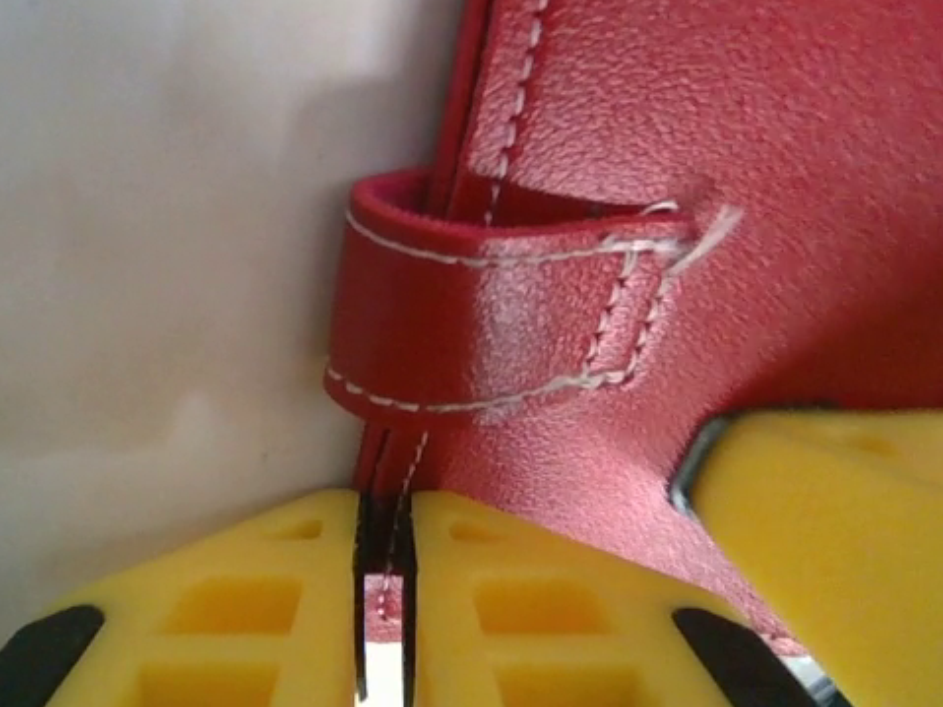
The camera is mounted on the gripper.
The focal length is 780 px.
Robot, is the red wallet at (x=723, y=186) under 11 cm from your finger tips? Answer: yes
